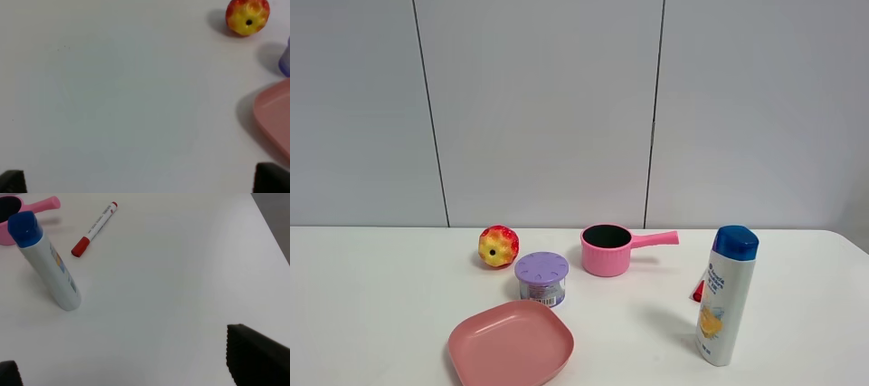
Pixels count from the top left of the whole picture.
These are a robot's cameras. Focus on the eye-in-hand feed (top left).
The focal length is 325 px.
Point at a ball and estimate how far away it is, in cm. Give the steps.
Location: (247, 14)
Edges: (228, 4), (266, 23)
Apparent span = √((266 - 228)² + (23 - 4)²) = 42 px
True span ≈ 6.3 cm
Depth = focal length · true span / apparent span = 325 · 6.3 / 42 = 48.8 cm
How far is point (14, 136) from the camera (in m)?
0.400
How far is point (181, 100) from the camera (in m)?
0.455
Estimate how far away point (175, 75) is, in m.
0.484
